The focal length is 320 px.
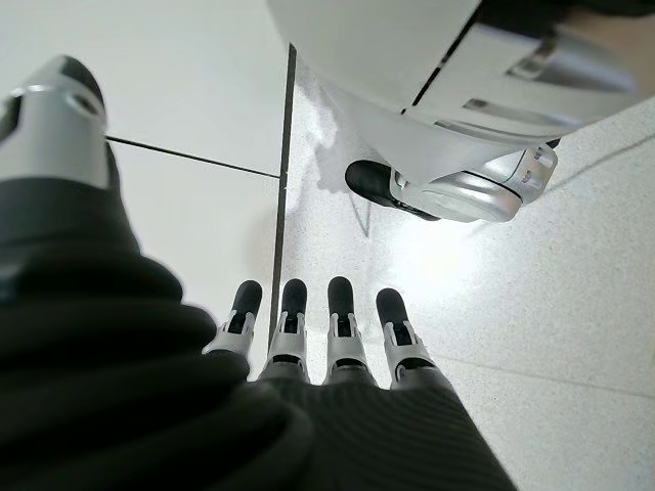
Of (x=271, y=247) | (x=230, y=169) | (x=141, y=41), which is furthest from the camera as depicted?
(x=271, y=247)

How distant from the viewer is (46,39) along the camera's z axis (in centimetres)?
18.8

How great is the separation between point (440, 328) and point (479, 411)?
0.158 m

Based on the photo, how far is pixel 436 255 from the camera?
0.578 meters

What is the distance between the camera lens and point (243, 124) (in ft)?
1.364

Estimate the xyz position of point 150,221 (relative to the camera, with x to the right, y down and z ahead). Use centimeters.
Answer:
(-13.4, -0.4, 28.1)

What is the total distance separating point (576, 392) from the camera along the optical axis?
549 millimetres

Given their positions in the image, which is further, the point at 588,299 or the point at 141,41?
the point at 588,299

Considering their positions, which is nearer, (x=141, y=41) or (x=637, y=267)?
(x=141, y=41)

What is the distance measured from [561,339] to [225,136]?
0.619 meters

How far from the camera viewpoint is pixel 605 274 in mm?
529

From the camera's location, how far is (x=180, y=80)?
0.298 metres

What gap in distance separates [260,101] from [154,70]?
20.6cm

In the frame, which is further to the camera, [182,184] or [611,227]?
[611,227]

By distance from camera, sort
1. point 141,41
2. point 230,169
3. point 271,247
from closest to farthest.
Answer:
point 141,41 → point 230,169 → point 271,247

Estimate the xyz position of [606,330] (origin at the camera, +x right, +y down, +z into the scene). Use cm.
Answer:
(48.3, 16.8, 53.3)

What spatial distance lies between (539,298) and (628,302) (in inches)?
4.81

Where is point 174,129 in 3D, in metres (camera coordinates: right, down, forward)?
(-0.119, -0.089, 0.296)

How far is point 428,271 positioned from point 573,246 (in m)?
0.224

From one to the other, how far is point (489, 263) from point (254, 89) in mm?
476

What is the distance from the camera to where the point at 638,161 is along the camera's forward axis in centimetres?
50.9

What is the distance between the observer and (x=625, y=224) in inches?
20.39

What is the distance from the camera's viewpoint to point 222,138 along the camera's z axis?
37.5 cm
